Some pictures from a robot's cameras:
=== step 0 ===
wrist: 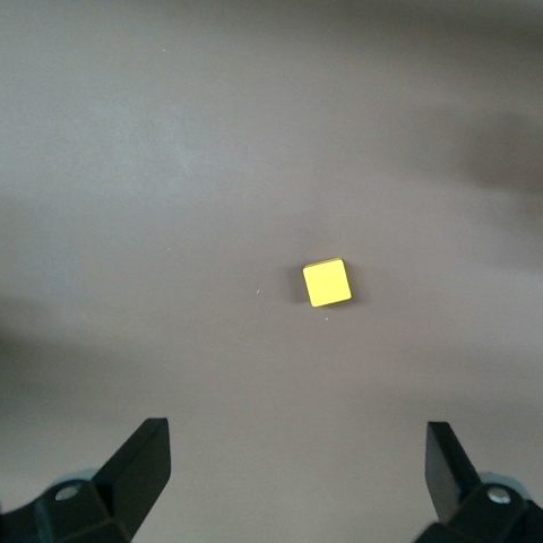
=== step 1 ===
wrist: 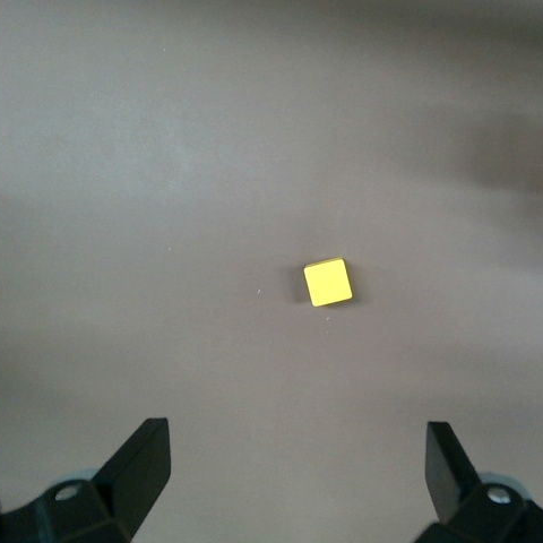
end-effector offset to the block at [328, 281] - 0.5 inches right, 0.2 inches up, 14.9 inches forward.
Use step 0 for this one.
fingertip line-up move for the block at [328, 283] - 0.5 inches right, 0.1 inches up.
